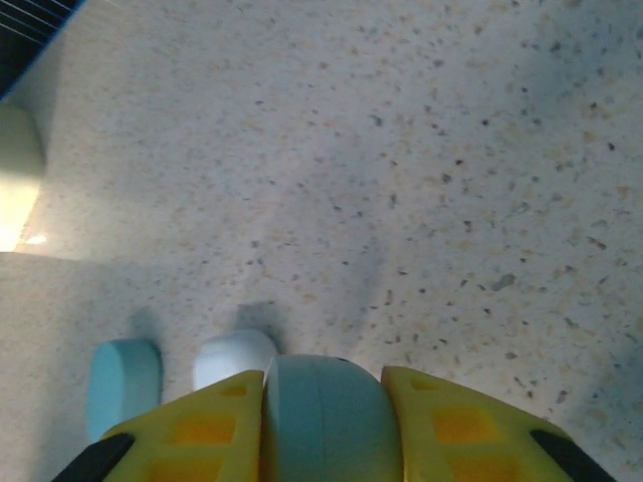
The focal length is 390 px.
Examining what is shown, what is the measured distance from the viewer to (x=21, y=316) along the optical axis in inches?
14.34

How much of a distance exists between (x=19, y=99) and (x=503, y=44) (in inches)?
20.26

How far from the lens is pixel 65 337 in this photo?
0.302 metres

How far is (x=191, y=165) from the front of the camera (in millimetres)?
222

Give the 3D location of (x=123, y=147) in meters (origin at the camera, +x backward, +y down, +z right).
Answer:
(-0.274, -0.069, -0.140)

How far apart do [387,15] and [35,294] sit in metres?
0.369

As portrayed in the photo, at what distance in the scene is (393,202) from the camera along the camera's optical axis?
143 millimetres

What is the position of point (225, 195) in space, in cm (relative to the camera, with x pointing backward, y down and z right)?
(-20.1, -2.5, -5.0)

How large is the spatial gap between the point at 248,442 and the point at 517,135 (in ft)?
0.369

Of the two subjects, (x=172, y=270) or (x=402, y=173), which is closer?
(x=402, y=173)

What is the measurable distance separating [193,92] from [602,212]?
0.210 metres

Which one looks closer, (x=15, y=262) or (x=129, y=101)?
(x=129, y=101)

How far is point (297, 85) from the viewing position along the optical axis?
0.178 m

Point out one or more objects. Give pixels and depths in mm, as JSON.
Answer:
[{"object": "pale green case", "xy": [327, 422], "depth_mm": 71}]

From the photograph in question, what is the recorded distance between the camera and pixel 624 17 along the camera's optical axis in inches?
4.18

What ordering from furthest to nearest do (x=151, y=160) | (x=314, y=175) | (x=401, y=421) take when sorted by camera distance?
(x=151, y=160) → (x=314, y=175) → (x=401, y=421)

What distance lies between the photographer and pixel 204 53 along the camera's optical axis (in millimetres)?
225

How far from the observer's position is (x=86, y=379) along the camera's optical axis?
27.4cm
